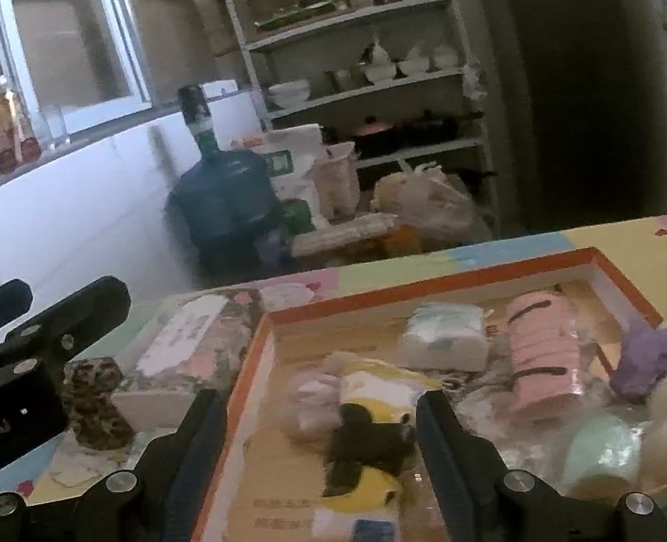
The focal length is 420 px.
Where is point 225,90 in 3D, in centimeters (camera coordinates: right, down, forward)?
(-43.2, -73.2, 156.8)

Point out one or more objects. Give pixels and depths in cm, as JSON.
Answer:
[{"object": "pale pink plush", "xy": [313, 403], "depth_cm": 24.9}, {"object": "shallow orange-rimmed cardboard tray", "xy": [444, 286], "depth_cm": 34.1}, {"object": "purple plush", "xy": [657, 361], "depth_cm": 17.5}, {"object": "yellow outfit", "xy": [368, 437], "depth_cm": 19.5}, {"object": "white wrapped tissue pack", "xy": [444, 341], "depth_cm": 24.4}]

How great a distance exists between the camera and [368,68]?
1773mm

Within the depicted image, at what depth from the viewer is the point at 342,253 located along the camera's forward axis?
41.89 inches

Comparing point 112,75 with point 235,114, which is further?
point 235,114

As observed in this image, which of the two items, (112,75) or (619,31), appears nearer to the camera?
(112,75)

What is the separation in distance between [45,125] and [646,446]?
0.94 meters

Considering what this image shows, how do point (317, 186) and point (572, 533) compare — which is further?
point (317, 186)

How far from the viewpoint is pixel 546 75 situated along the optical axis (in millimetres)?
1472

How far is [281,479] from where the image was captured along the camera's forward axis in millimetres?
239

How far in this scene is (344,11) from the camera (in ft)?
5.43

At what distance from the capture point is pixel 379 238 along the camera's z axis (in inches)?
40.67

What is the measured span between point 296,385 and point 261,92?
6.016ft

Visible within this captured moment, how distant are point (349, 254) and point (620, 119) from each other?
1.45 metres

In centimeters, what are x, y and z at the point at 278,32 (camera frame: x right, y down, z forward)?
(-24.6, -109.3, 170.8)

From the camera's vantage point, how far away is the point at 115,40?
1.03m

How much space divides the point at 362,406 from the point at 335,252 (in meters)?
0.87

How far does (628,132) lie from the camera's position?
149.4 centimetres
